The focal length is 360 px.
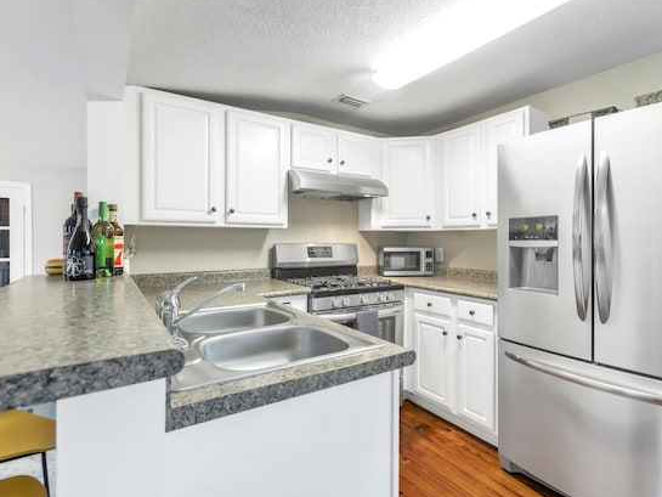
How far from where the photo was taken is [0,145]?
366 centimetres

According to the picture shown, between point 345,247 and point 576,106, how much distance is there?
1.95 metres

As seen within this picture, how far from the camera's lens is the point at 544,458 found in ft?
5.71

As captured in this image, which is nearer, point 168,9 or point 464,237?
point 168,9

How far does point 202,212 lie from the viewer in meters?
2.37

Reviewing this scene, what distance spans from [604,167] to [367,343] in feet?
4.31

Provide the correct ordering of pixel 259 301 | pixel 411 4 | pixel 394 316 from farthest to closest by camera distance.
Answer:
pixel 394 316
pixel 259 301
pixel 411 4

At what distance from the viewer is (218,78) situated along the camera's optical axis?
2.28 meters

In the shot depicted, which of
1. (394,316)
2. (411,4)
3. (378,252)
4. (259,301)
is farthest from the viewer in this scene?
(378,252)

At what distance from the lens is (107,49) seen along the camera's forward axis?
120 cm

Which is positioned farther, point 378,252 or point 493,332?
point 378,252

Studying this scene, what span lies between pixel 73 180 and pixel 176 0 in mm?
4222

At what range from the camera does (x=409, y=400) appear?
278 cm

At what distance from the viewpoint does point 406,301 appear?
107 inches

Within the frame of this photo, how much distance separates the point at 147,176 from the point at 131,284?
43.4 inches

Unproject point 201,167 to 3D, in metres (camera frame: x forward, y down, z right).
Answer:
(2.36, -0.53, -0.85)

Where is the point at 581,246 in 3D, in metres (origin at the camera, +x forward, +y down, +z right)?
(1.57, -0.01, 1.12)

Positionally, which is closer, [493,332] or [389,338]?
[493,332]

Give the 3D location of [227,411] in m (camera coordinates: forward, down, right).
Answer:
(0.72, 0.32, -0.20)

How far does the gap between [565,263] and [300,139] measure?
6.32 ft

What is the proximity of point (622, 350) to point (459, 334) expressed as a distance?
3.15 ft

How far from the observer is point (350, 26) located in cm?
172

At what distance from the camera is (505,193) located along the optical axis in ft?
6.36
